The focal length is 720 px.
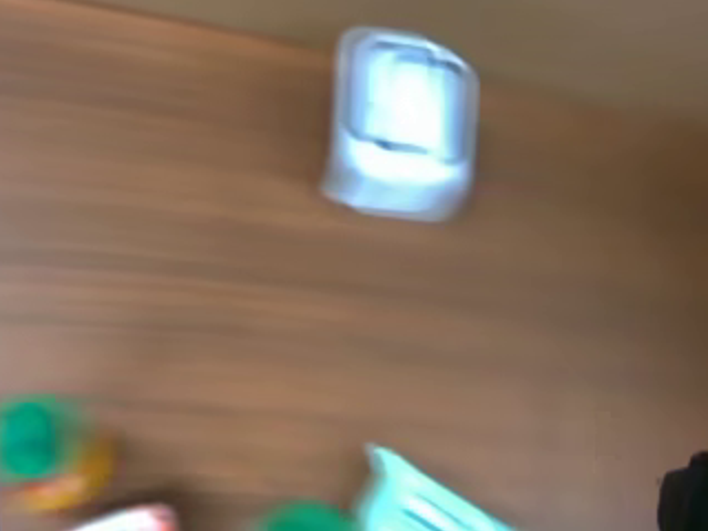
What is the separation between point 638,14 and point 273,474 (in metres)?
0.472

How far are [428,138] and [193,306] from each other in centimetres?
22.3

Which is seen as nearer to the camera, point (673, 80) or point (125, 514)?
point (125, 514)

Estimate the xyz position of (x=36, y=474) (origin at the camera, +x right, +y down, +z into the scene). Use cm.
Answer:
(-14.8, 9.7, 33.5)

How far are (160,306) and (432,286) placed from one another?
219 mm

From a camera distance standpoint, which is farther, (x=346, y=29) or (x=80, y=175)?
(x=346, y=29)

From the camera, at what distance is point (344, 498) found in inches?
20.36

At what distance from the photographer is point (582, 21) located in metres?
0.607

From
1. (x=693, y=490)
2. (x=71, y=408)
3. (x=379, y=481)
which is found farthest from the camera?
(x=379, y=481)

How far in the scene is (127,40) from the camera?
0.601 meters

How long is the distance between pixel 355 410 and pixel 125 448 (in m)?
0.166

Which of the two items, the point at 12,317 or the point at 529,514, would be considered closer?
the point at 12,317

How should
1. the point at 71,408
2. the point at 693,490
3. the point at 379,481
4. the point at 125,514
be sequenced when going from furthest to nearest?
the point at 379,481
the point at 71,408
the point at 125,514
the point at 693,490

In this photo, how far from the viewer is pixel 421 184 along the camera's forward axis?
1.857ft

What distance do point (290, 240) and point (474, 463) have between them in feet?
0.733

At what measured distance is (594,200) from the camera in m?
0.677

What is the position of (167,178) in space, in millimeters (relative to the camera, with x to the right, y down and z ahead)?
(-149, -70, 568)

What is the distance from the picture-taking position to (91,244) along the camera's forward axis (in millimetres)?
533

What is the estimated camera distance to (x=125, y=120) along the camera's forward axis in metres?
0.575

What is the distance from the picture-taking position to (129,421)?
0.497 metres

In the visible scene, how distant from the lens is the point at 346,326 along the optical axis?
56.5 cm

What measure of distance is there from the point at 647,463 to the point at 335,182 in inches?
13.47

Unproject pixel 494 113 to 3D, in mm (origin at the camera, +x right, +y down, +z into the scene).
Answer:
(133, -145, 682)
